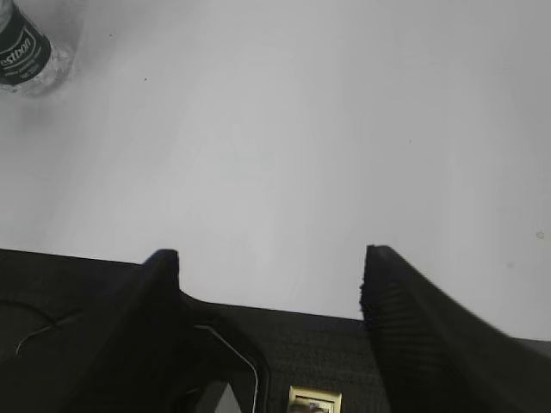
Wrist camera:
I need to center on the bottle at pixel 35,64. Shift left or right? left
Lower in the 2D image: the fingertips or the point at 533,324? the point at 533,324
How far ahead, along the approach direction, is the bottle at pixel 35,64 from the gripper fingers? roughly 25.1 cm
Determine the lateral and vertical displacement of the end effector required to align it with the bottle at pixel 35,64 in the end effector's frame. 18.2 cm left, 2.5 cm up
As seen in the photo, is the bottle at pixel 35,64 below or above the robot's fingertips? above
